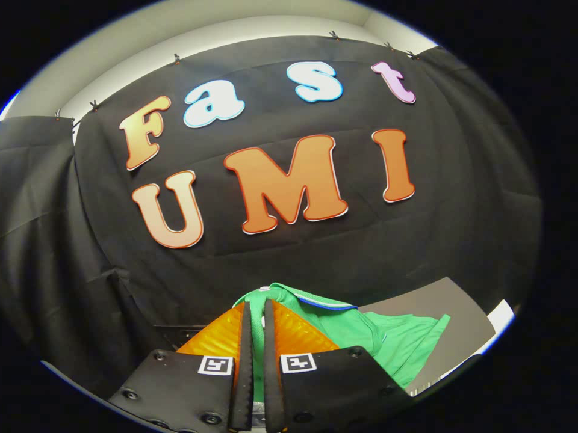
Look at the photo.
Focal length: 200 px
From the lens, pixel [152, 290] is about 73.3 centimeters away.
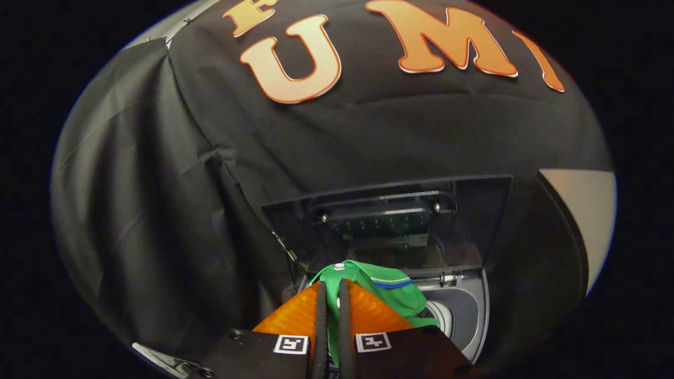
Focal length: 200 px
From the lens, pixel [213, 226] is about 58.5 centimeters away.
